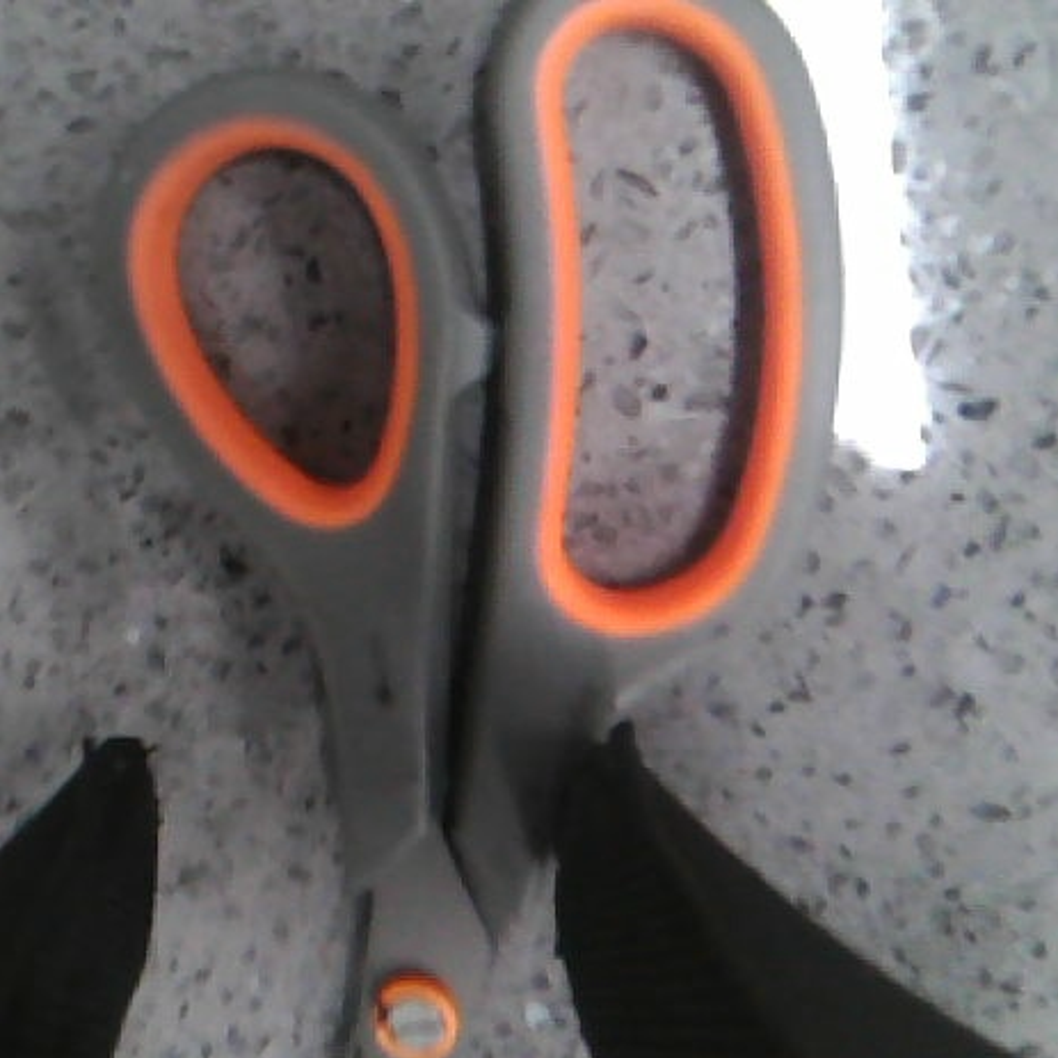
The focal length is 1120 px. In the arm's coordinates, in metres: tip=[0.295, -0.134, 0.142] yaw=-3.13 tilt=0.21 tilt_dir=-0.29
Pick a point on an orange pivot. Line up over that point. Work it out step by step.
Orange pivot: at (414, 1015)
Where the gripper would land: (384, 755)
Gap right in the image ≈ 0.006 m
Gap up in the image ≈ -0.032 m
Image right, in the arm's axes = (cos(yaw), sin(yaw)) = (cos(-3.13), sin(-3.13)) = (-1.000, -0.012)
Image up, in the arm's axes = (-sin(yaw), cos(yaw)) = (0.012, -1.000)
Move = gap right · image right + gap up · image up = 0.006 · (-1.000, -0.012) + (-0.032) · (0.012, -1.000) = (-0.006, 0.032) m
New position = tip + move = (0.295, -0.134) + (-0.006, 0.032) = (0.289, -0.102) m
Length of the move = √((-0.006)² + 0.032²) = 0.033 m
Lined up already (within 0.02 m)? 0.033 ≥ 0.02, so no
